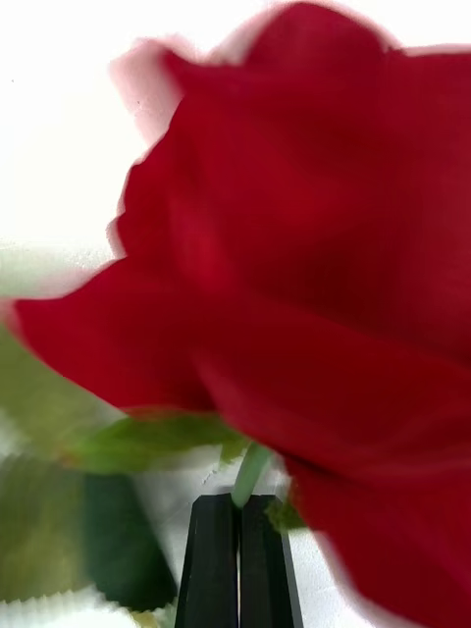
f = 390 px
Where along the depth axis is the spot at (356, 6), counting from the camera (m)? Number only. 0.084
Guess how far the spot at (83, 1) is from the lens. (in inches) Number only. 3.3
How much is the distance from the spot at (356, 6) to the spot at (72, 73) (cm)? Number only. 6.5
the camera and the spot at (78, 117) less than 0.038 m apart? no
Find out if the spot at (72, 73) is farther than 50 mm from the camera yes
